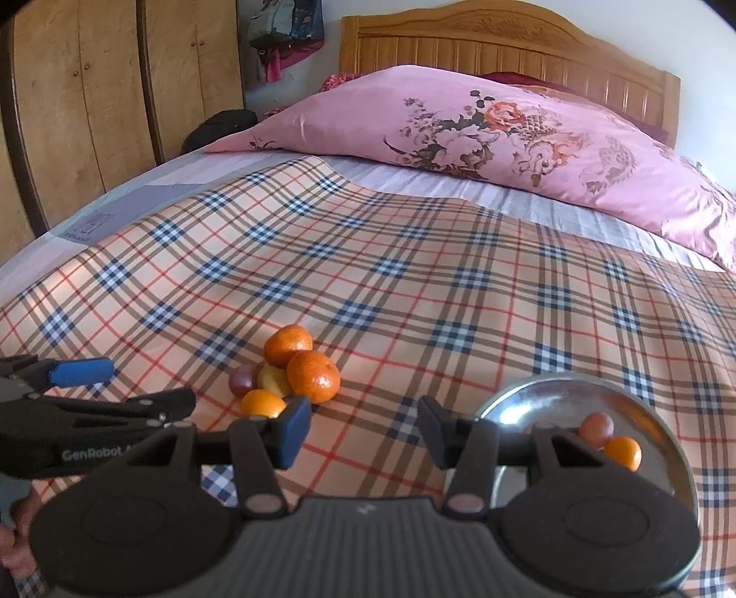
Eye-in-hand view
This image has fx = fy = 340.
As far as I can tell, the plaid bed cover at (414, 285) is 0.389 meters from the camera.
As far as I can tell, the steel bowl at (543, 395) is 0.239 meters from the camera.
As far as I can tell, pixel (313, 219) is 0.526 meters from the camera.
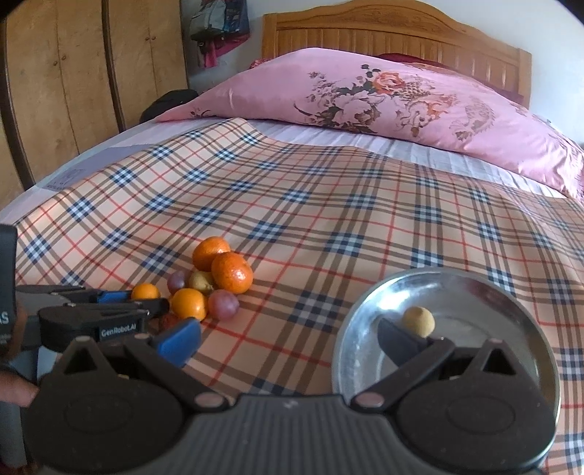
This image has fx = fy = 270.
As far as I can tell, the round shiny metal plate at (369, 311) is 0.219 meters from the camera.
As far as I can tell, pixel (312, 301) is 0.257 meters from the camera.
As far as I can tell, pixel (269, 312) is 0.250 meters from the camera.
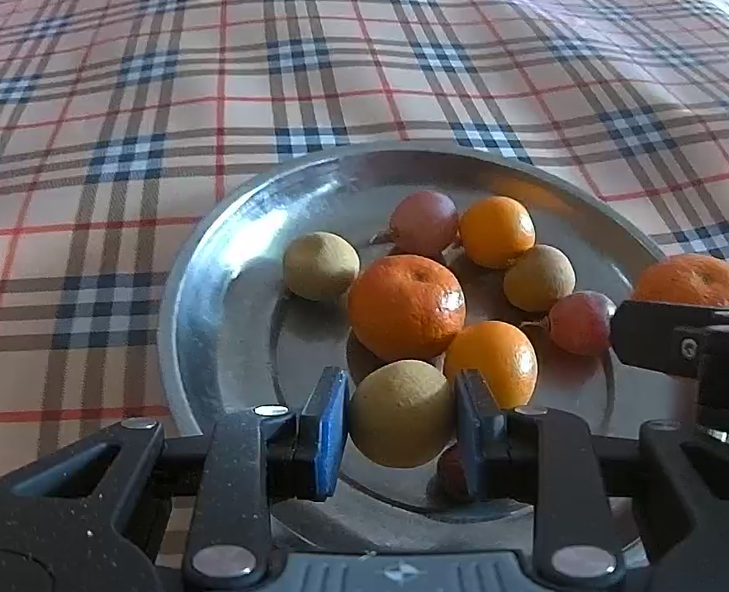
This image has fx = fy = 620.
As far as I can tell, the longan at (400, 414) is 0.134 meters from the camera.
As far as I can tell, the metal plate at (210, 307) is 0.225 meters from the camera.
As far as I can tell, pixel (650, 157) is 0.334 meters from the camera.
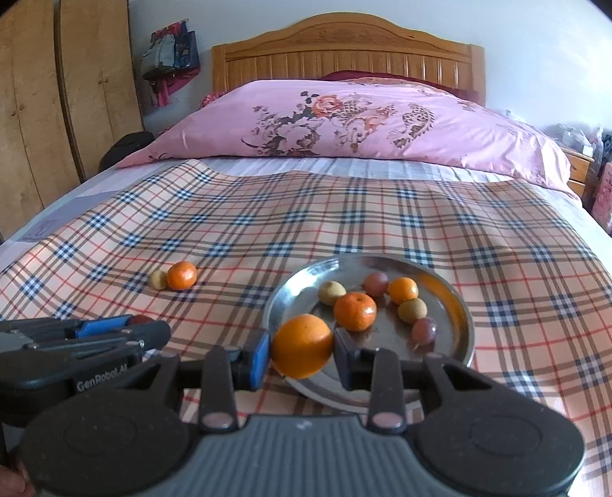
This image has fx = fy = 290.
As far as I can tell, the plate at (462, 326) is 0.255 meters from the camera.
As far as I can tell, the orange at (303, 345) is 0.126 meters from the camera.
As far as I can tell, the tangerine at (354, 311) is 0.274 meters from the camera.
